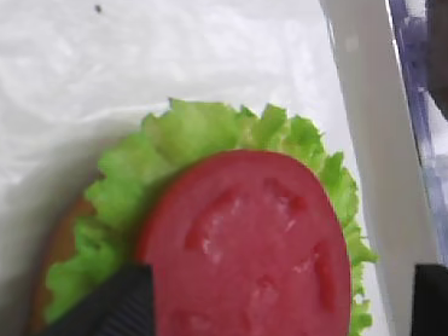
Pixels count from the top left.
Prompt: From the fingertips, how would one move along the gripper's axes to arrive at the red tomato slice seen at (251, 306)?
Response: left 0.4 inches, down 0.9 inches and forward 1.3 inches

